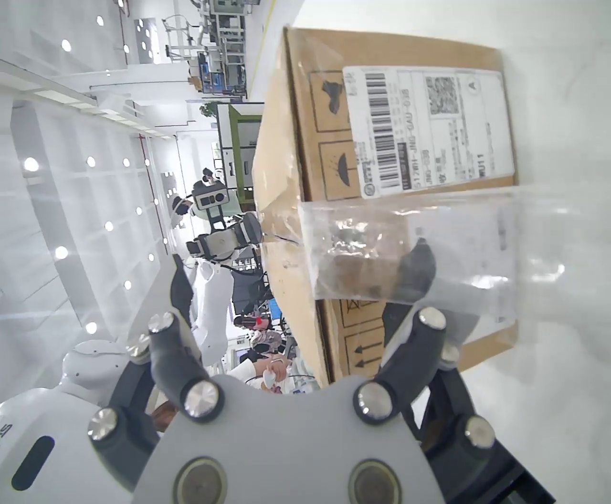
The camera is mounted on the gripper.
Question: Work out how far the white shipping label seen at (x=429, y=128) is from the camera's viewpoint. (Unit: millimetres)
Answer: roughly 127 millimeters

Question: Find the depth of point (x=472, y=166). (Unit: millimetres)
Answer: roughly 134 millimeters

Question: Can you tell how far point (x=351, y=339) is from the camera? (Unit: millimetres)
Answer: roughly 141 millimeters

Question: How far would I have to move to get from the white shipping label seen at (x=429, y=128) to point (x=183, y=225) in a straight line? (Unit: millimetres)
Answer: roughly 7478 millimeters

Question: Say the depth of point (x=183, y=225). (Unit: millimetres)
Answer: roughly 6738 millimeters

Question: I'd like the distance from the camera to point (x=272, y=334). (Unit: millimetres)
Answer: roughly 4130 millimeters

